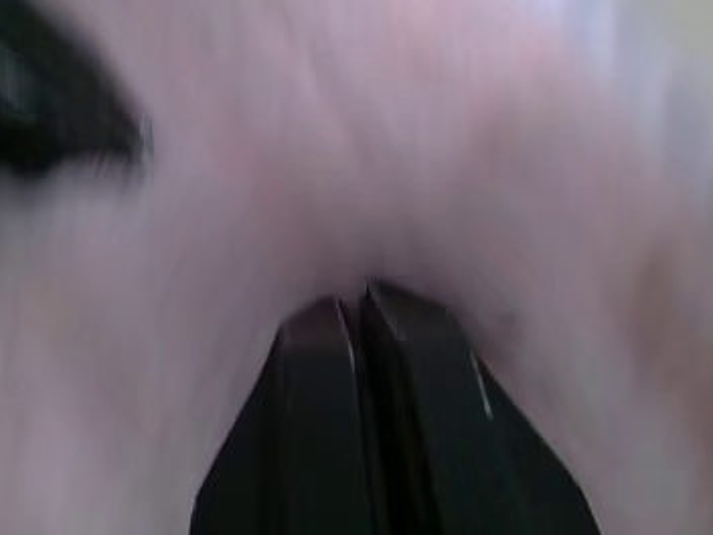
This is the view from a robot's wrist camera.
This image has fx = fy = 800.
Q: How far is the point at (503, 270) located from the point at (339, 256) (cm)? No need to be exact. Leave out the unit.
A: 2
Q: Please give distance of the point at (69, 456) from the point at (707, 440). Give it in cm. No need to be exact. Leave out the unit.
A: 6
Q: Give me the direct distance from the point at (400, 351) to the point at (124, 288). Give it in cm. No need to be exact. Leave out the unit.
A: 4
Q: What distance separates the point at (339, 256) from the camera (cm)? No need to be exact. Leave out the unit.
A: 10
Q: how far away is the point at (564, 254) from the camera in this shot
Give it in cm. No need to be exact. Leave out the unit.
A: 9
